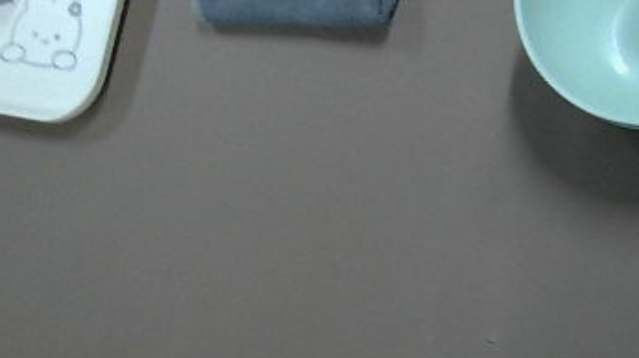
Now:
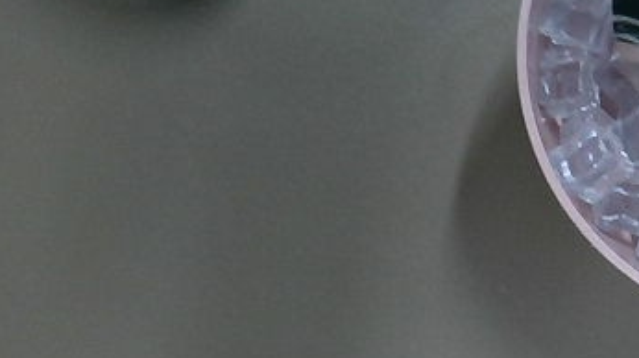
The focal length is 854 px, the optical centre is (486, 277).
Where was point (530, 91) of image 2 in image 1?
out of view
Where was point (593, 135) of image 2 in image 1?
out of view
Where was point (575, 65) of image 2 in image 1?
out of view
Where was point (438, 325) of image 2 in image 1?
out of view
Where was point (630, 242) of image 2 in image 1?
out of view
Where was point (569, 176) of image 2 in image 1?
out of view
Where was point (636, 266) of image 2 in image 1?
out of view
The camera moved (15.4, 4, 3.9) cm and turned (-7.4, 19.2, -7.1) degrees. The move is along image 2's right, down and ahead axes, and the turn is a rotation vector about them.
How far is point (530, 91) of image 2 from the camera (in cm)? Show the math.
Match in image 1: out of view, so can't triangulate
Estimated depth ≈ 30.6 cm
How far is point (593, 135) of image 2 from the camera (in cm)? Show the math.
Match in image 1: out of view, so can't triangulate
Estimated depth ≈ 33.3 cm
